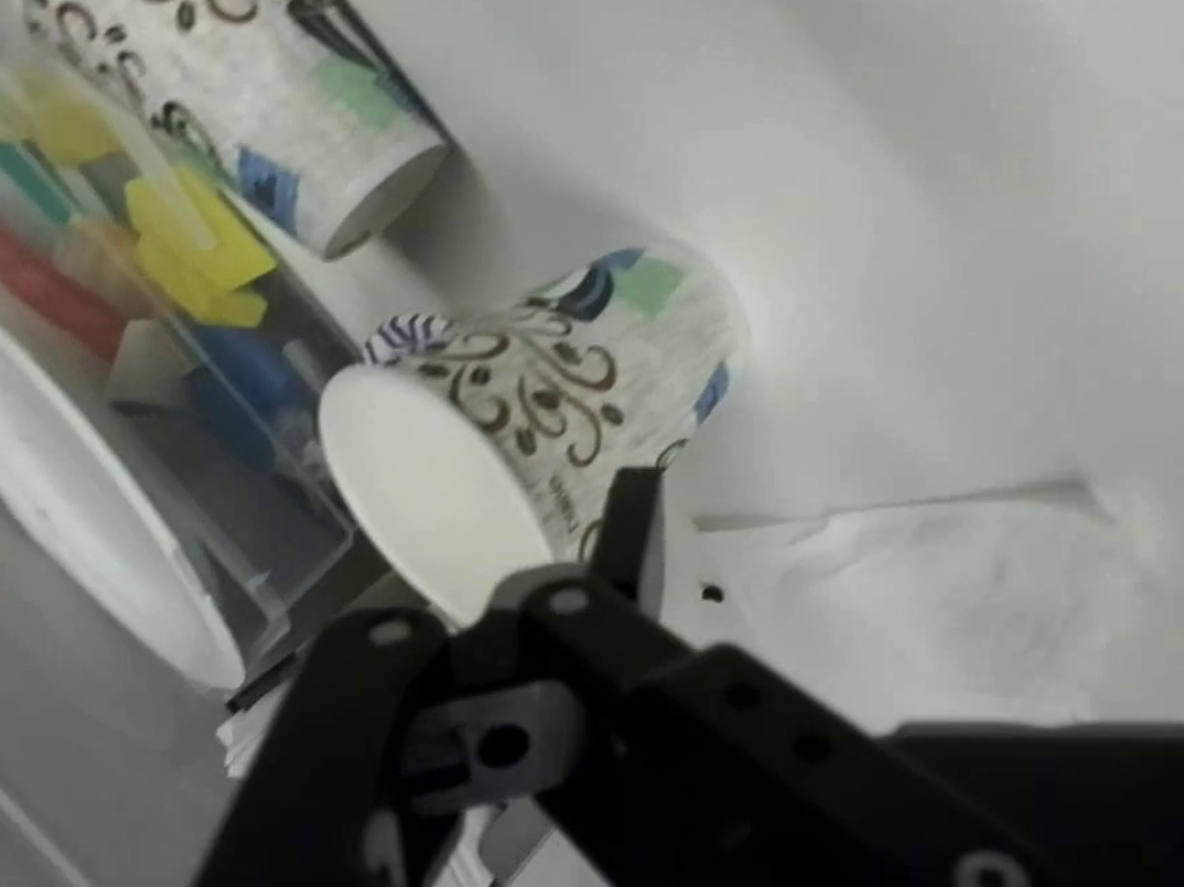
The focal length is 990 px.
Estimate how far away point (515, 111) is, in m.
0.33
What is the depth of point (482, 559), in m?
0.30
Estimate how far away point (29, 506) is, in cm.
56.0
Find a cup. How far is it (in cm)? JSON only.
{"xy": [482, 429], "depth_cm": 26.6}
